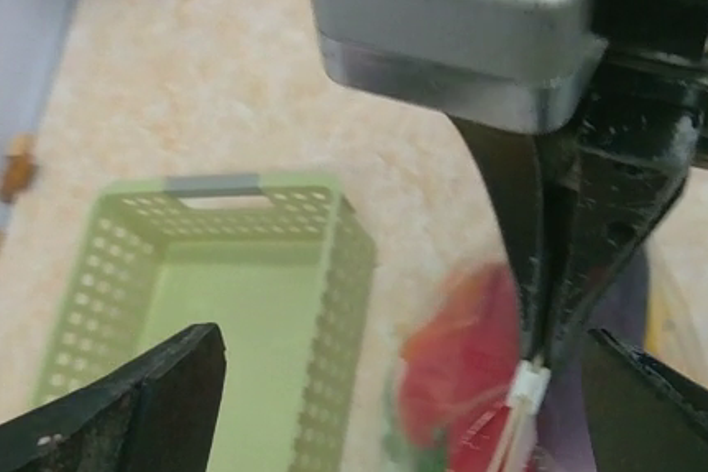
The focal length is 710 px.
left or right from the fingertips to the basket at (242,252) - Left
gripper advance needed to reach the basket - 283 mm
